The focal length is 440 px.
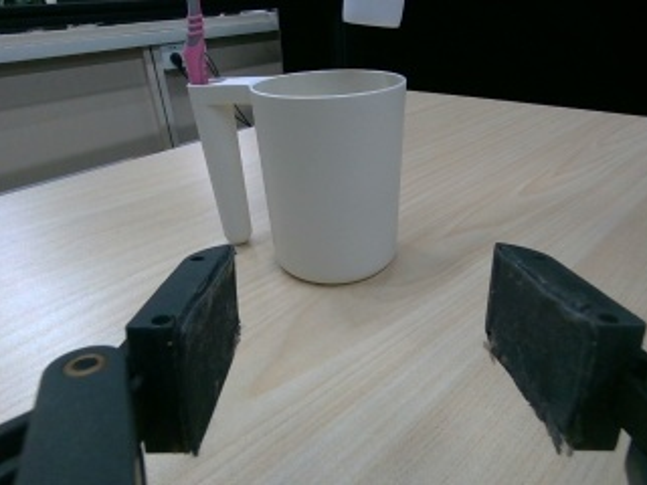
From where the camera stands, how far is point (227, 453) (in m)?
0.151

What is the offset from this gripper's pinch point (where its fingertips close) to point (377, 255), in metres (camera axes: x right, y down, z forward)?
(0.017, -0.001, 0.116)

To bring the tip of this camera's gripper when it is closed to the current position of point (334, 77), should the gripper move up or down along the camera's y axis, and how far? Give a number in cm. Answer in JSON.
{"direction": "up", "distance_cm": 9.9}

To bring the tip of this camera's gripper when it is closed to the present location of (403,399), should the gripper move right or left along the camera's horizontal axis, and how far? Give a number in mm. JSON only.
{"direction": "right", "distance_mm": 19}

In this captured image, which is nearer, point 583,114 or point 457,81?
point 583,114

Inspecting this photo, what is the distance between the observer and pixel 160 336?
6.6cm

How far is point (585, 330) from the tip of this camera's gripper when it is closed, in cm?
5.5

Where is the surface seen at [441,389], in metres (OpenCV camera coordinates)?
(0.046, 0.057, 0.169)

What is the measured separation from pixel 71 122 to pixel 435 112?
55.61 inches

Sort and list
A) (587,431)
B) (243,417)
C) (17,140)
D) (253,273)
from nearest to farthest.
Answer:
(587,431), (243,417), (253,273), (17,140)

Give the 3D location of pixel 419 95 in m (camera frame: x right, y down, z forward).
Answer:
(0.138, -0.211, 0.629)

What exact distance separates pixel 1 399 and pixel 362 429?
0.486ft

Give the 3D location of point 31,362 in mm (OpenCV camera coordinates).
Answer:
(-132, 54, 198)

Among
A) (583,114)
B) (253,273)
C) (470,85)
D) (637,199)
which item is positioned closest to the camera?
(253,273)

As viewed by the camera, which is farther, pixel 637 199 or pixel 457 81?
pixel 457 81

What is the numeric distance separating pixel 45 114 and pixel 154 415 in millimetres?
1706

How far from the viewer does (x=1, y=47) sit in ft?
4.256

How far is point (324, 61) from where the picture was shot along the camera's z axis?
1503 millimetres

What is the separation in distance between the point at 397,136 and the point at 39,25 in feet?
3.467

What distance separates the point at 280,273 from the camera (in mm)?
248

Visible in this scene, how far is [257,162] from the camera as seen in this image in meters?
0.420

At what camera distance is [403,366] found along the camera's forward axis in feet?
0.589

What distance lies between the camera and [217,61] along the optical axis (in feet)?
5.646

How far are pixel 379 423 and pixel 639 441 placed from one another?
0.104 metres

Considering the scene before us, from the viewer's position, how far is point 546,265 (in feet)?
0.287

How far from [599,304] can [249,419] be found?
129 mm
